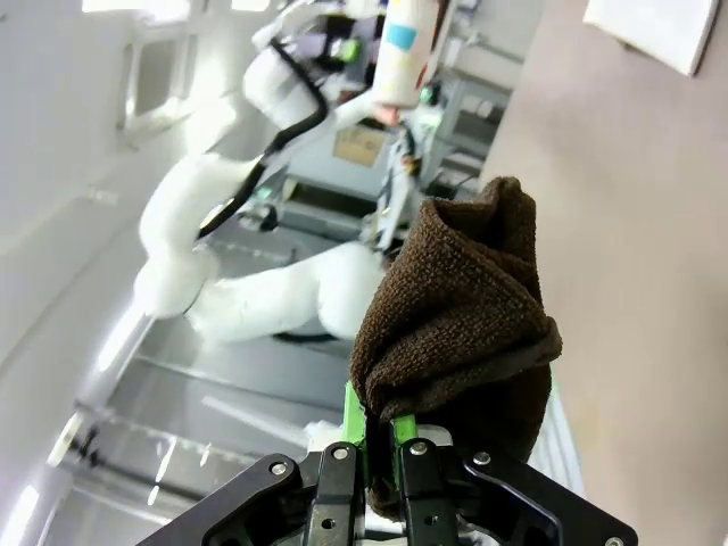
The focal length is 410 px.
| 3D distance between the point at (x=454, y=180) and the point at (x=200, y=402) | 8 feet. |
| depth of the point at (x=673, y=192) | 1 foot. |
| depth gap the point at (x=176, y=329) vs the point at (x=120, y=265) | 3 feet. |
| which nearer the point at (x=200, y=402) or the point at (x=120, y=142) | The point at (x=120, y=142). |
